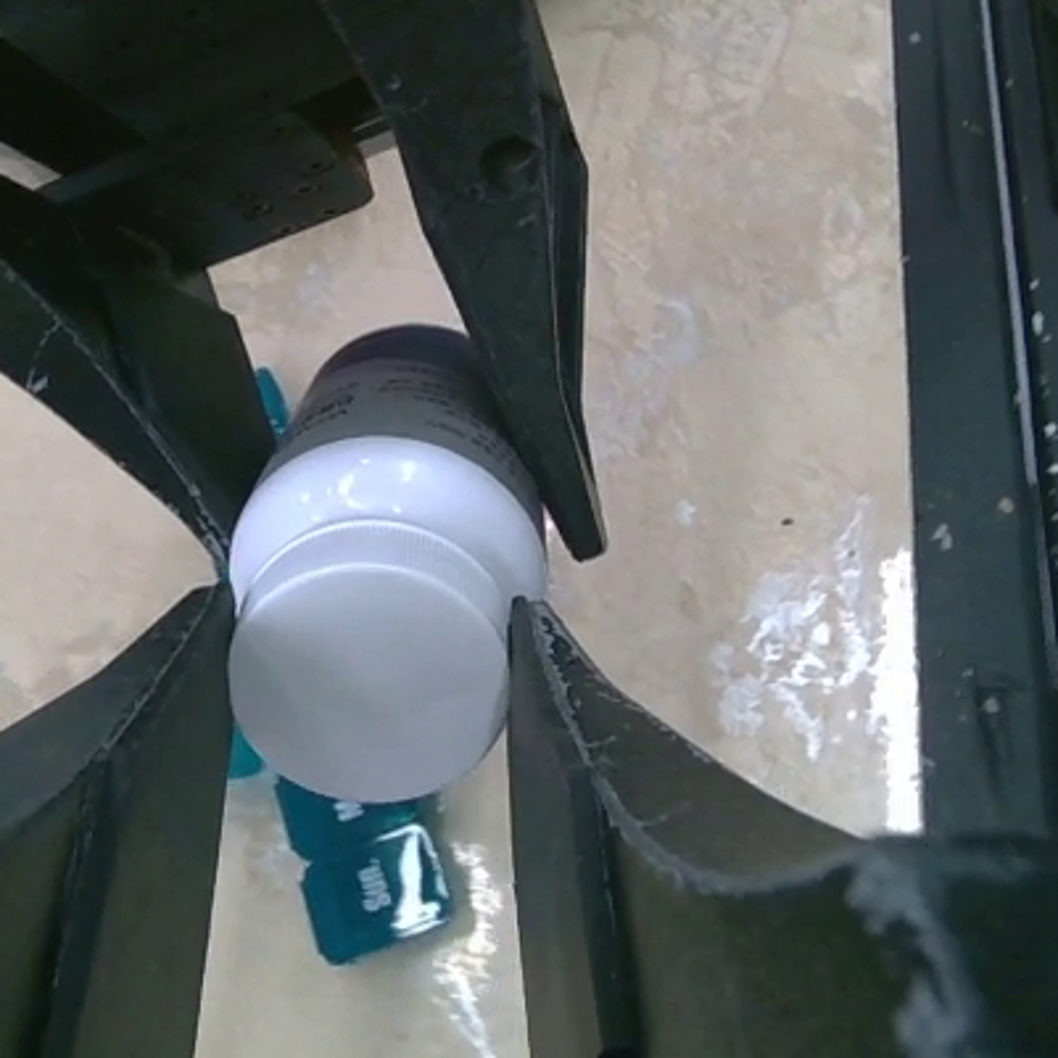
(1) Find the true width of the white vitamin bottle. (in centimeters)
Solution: About 4.8 centimeters
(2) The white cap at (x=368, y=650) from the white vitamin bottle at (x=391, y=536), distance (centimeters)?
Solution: About 1.5 centimeters
